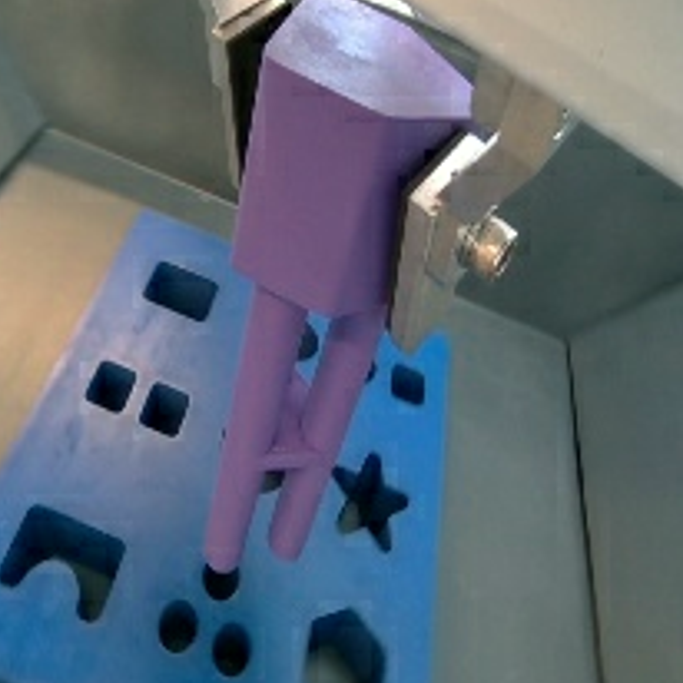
Between point [542, 366] and point [386, 618], the one that comes first in depth is point [386, 618].
From the viewpoint of this photo, point [121, 648] is 8.9 inches away.
The segment joining point [1, 157] and point [542, 366] has a length of 18.5 inches.
Point [237, 605] has a depth from the camera of 9.8 inches.
Ranking point [140, 522] and point [1, 157] by depth, the farther comes out as point [1, 157].
